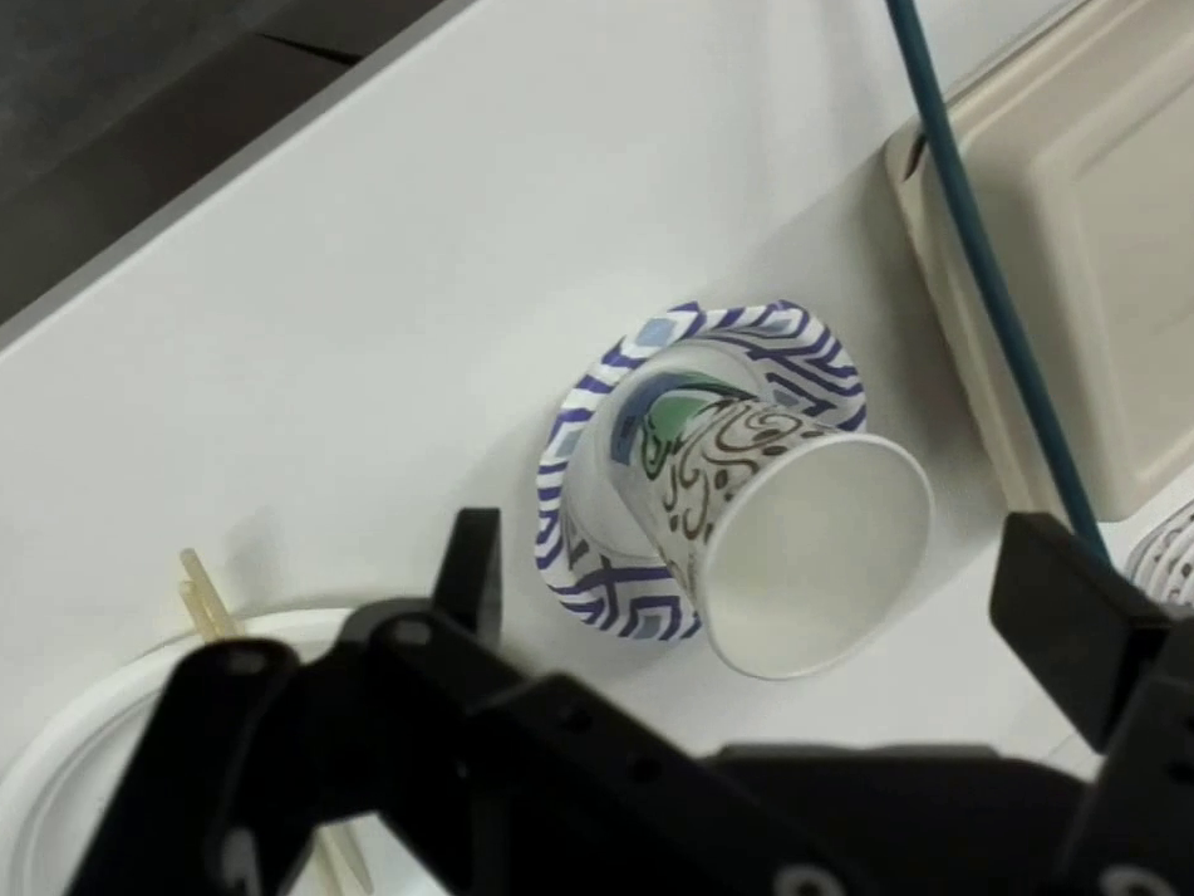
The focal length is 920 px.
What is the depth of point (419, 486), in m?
0.351
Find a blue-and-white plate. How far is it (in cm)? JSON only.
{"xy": [758, 346], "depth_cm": 36.5}
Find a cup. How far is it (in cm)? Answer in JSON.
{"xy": [781, 503], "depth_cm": 28.3}
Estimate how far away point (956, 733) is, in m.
0.565
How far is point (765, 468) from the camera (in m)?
0.271
